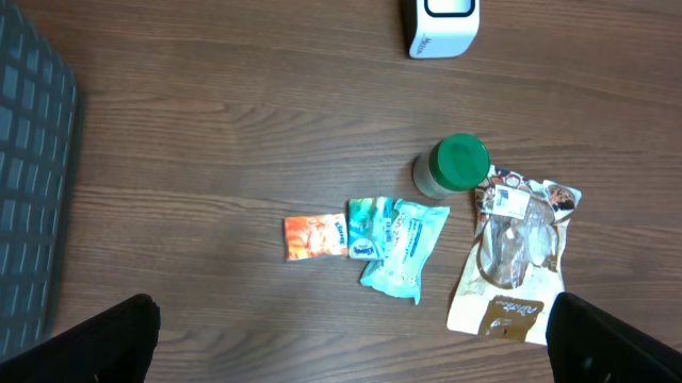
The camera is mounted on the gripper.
If the jar @ (x=451, y=169) were pushed to the right in the image, would it end up nearer the photo's centre?

no

A mislabeled point sits on the orange packet @ (x=315, y=233) although it was supposed to mark the jar @ (x=451, y=169). Is the mistake an offset to the left or right?

left

When handing tools across in bottom-to-top image order, which of the orange packet @ (x=315, y=233) or the jar @ (x=451, y=169) passes over first?

the orange packet

If the items were listed from top to bottom as they appear in the image, would the jar @ (x=451, y=169) come before the orange packet @ (x=315, y=233)?

yes

